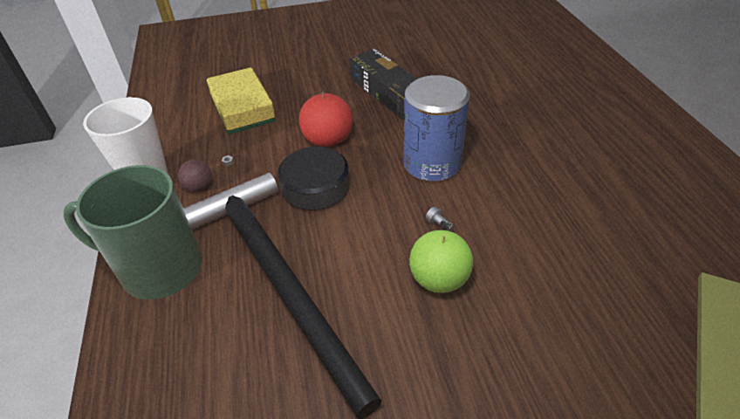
- Would you say the bolt at column 437, row 218 is behind point column 404, row 367, depth-wise, from the camera's view?
- Yes
- Looking at this photo, what's the depth of the can at column 435, row 127? [meters]
- 0.573 metres
- Is the ball at column 195, row 175 less than 0.3 metres away from where the picture was taken?
- No
- How much is the distance from the mug at column 143, row 244 to the bolt at column 437, row 218? [meters]
- 0.304 metres
- Say the depth of point column 121, row 165. [meters]
- 0.592 metres
